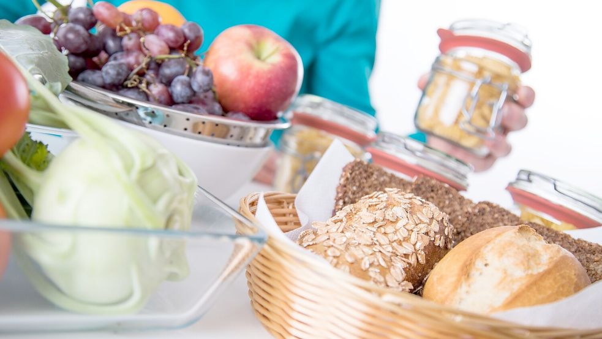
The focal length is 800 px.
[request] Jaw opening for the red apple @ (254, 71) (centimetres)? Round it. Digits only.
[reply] 8
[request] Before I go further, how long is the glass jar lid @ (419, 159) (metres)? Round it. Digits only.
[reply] 0.09
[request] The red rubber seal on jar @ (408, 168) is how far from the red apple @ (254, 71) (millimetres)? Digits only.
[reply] 163
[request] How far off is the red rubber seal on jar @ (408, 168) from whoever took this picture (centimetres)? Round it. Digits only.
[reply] 72
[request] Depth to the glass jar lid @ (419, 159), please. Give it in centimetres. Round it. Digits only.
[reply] 72
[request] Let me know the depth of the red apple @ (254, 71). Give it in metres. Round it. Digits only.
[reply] 0.69
